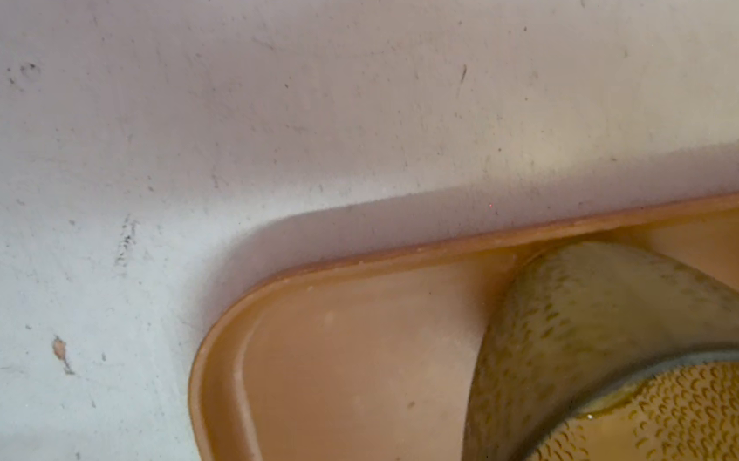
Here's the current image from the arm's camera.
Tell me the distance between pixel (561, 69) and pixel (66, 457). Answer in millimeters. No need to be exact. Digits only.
169
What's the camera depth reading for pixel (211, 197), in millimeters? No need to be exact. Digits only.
156
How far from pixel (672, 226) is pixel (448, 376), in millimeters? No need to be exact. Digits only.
72
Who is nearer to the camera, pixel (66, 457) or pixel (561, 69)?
pixel (561, 69)
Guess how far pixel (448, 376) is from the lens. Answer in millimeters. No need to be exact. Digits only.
165
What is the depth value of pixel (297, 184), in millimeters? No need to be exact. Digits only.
153
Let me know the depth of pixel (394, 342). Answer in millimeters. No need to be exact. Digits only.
162
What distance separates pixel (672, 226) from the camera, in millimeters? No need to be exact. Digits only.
143
